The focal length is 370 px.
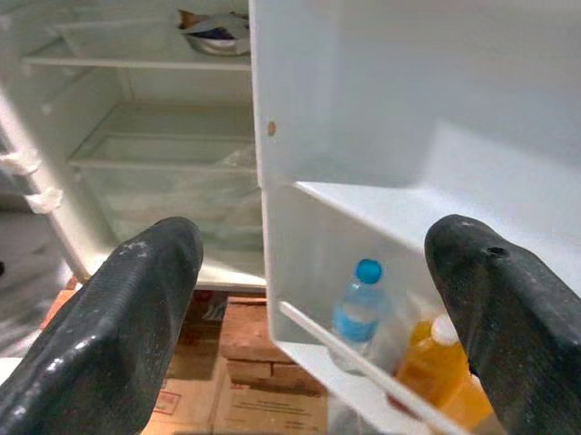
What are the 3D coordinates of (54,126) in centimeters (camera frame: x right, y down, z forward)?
(-39.1, -15.0, 61.4)

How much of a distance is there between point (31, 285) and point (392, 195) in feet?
3.408

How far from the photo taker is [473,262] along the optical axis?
0.079 metres

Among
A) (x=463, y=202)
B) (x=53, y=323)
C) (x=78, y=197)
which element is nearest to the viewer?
(x=53, y=323)

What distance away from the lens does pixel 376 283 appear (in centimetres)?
46.8

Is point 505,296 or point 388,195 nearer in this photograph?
point 505,296

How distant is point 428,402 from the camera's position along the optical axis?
0.432m

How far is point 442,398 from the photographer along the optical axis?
0.420 metres

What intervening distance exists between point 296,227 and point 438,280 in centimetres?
35.8

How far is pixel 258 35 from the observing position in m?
0.301

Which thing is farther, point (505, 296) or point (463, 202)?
point (463, 202)

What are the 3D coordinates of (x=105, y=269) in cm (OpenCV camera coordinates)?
(-3.4, 1.0, 6.9)

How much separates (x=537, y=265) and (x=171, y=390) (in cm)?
89.3

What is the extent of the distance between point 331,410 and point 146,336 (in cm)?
83.6

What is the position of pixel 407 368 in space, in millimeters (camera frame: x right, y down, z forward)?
(138, 180, 437)

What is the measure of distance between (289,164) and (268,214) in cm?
6.0

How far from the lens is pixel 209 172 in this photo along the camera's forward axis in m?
0.655

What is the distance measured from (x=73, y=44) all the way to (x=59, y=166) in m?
0.207

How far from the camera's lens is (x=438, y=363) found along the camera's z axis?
39.8 cm

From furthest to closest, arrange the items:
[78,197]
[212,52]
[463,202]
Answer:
[78,197], [212,52], [463,202]

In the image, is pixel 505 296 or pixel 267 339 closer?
pixel 505 296

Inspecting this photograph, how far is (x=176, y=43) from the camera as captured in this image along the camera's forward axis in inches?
21.68

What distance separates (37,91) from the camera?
0.574 m
